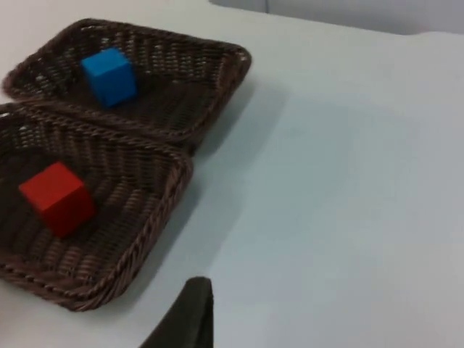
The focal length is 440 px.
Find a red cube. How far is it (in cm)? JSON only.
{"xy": [56, 198], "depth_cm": 44.1}
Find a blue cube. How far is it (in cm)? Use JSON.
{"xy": [109, 77], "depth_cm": 57.3}
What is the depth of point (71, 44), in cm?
64.3
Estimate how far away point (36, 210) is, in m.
0.456
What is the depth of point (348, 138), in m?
0.550
